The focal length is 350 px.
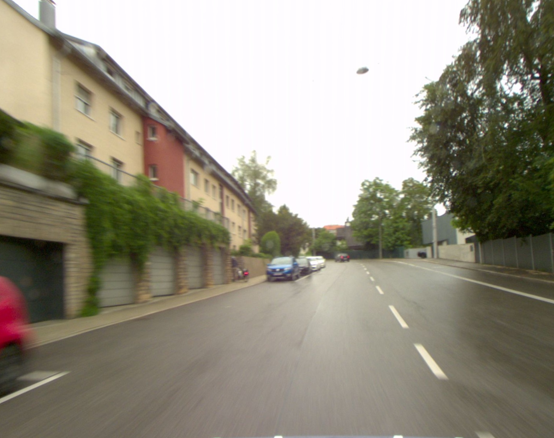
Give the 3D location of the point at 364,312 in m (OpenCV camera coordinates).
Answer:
(2.41, 2.59, 9.52)

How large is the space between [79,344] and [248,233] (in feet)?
142

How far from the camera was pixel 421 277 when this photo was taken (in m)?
19.5

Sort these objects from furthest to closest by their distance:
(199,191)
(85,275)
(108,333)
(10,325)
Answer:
(199,191)
(85,275)
(108,333)
(10,325)

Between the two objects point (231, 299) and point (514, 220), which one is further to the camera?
point (514, 220)

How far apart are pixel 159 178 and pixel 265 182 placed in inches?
1573

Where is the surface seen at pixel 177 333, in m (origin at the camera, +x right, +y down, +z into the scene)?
(-2.23, 2.59, 7.74)

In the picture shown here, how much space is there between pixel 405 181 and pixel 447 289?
53.7 meters

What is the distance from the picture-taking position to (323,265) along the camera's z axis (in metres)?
42.9

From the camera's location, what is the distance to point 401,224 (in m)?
57.5

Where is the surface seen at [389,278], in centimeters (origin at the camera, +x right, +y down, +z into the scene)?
(640, 344, 1986)

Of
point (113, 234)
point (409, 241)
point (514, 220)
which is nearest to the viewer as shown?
point (113, 234)

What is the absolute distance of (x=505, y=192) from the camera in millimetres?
16639

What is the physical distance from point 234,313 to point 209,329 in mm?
2341

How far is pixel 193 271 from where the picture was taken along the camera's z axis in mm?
16988

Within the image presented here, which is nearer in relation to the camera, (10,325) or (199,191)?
(10,325)

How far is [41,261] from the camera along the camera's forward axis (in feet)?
30.3

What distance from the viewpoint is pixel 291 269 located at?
2189cm

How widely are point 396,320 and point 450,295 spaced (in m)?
4.84

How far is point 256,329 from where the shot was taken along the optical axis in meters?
7.95

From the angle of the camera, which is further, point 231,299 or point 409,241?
point 409,241

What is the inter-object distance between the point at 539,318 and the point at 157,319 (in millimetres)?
9416

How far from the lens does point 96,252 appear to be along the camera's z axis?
396 inches
